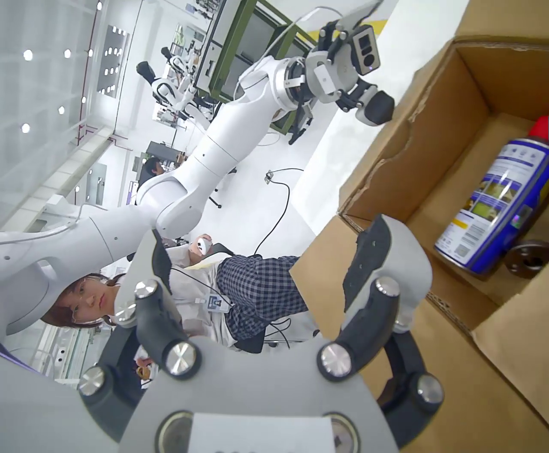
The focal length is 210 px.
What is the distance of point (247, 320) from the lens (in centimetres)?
82.9

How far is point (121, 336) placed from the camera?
0.233ft

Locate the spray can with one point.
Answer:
(493, 201)

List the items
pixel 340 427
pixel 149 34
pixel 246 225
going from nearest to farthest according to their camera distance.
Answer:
pixel 340 427, pixel 246 225, pixel 149 34

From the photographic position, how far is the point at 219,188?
10.373 feet

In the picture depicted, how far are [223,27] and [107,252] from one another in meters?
1.73

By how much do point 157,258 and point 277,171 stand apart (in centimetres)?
188.7

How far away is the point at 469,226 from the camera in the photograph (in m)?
0.23

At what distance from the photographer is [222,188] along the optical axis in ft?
10.11

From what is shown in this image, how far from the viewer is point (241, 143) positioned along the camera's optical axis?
374mm

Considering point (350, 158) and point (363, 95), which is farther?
point (350, 158)

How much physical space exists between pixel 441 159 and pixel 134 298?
0.38 meters

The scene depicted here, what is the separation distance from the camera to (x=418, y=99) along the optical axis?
219 millimetres

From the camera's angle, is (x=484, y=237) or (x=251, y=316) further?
(x=251, y=316)

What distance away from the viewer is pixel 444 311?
0.17 metres

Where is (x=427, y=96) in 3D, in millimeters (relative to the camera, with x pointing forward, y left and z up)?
(212, -177, 134)

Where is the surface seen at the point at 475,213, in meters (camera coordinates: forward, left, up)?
(0.224, -0.246, 0.004)

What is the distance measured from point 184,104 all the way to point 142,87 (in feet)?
10.79
